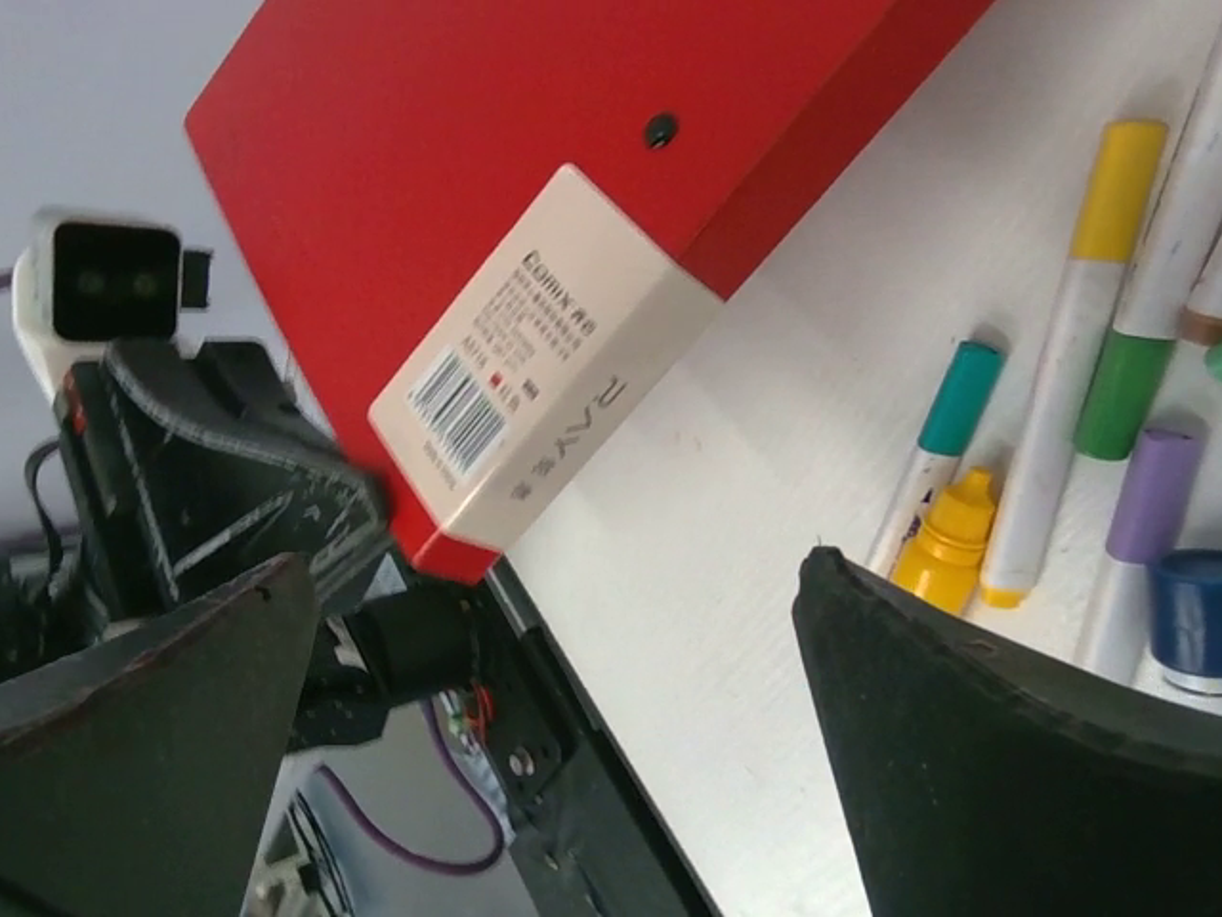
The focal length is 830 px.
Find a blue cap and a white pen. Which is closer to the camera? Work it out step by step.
Blue cap: at (974, 367), depth ≈ 21.8 cm
White pen: at (1131, 138), depth ≈ 18.0 cm
Depths: 18.0 < 21.8
Closer to the camera: white pen
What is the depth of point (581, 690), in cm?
40.5
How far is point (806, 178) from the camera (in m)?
0.166
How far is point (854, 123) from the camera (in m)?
0.162
